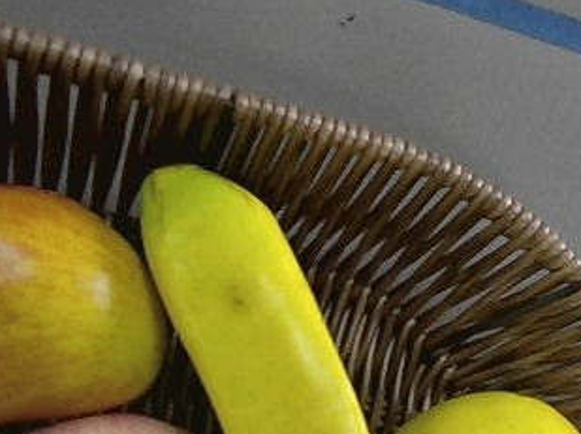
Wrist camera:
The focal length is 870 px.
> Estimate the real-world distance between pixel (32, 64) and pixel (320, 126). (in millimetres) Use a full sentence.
A straight line from pixel (32, 64) to pixel (320, 126) would be 64 millimetres long.
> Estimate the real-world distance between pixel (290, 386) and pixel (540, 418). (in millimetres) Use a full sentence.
A straight line from pixel (290, 386) to pixel (540, 418) would be 74 millimetres long.
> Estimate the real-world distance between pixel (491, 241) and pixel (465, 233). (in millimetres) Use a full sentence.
A straight line from pixel (491, 241) to pixel (465, 233) would be 7 millimetres long.
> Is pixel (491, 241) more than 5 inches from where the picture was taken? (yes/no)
yes
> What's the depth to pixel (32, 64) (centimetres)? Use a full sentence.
From the lens, pixel (32, 64) is about 19.2 centimetres away.
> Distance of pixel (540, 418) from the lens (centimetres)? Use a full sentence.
Pixel (540, 418) is at a depth of 21.1 centimetres.
